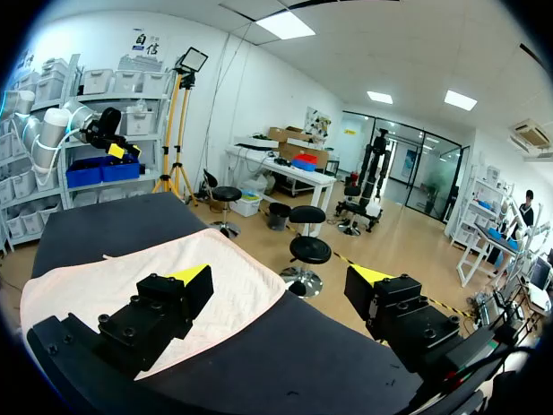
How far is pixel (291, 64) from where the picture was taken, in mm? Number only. 2802
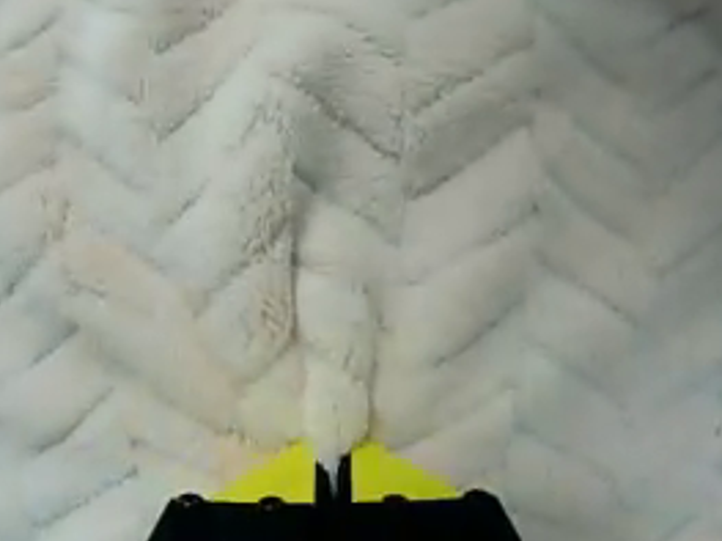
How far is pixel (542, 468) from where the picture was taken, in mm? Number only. 110
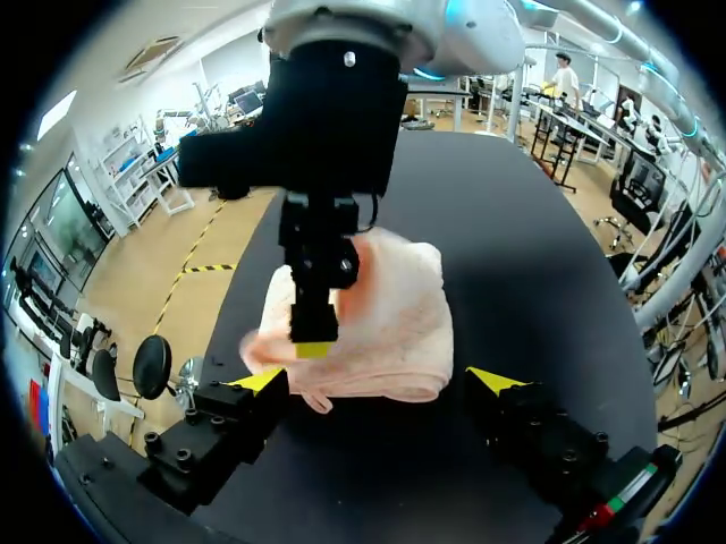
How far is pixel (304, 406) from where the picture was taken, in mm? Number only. 221
